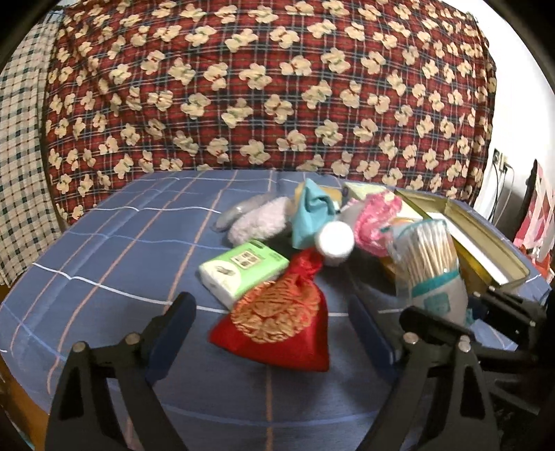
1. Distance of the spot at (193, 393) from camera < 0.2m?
Yes.
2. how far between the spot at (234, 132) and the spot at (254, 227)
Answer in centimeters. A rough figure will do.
38cm.
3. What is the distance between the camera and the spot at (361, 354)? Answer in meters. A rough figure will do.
0.14m.
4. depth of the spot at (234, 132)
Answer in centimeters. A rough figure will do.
48cm.
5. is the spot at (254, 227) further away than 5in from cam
Yes.
